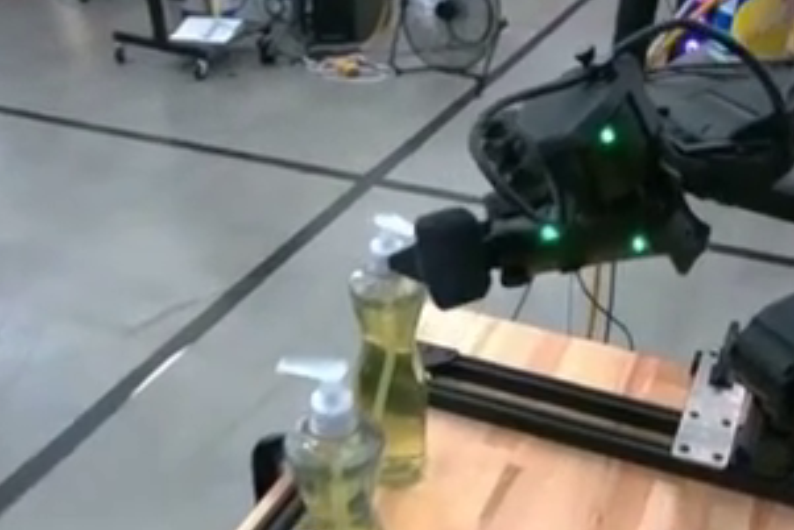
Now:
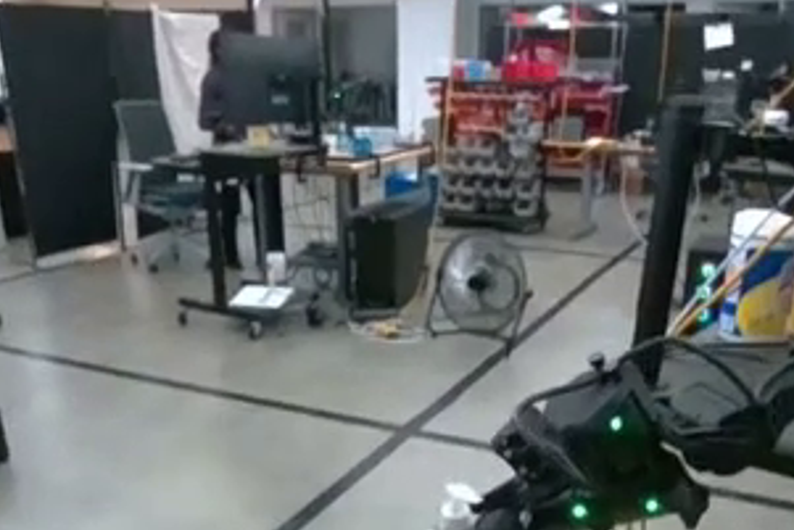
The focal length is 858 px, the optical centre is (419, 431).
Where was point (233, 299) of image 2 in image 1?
[174, 32]
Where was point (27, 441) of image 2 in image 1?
out of view
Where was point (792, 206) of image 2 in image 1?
out of view
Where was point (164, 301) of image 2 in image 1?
[98, 36]
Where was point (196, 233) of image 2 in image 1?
out of view
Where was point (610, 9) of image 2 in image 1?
out of view
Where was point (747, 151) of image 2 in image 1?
out of view
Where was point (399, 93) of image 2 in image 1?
out of view
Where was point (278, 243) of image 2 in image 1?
out of view
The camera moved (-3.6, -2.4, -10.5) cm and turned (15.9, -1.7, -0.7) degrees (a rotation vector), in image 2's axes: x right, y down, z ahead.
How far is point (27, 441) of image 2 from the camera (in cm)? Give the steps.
Same point in image 1: out of view, so can't triangulate
Depth by eye ≈ 339.1 cm
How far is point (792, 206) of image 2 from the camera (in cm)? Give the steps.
Same point in image 1: out of view, so can't triangulate
Depth by eye ≈ 139.3 cm
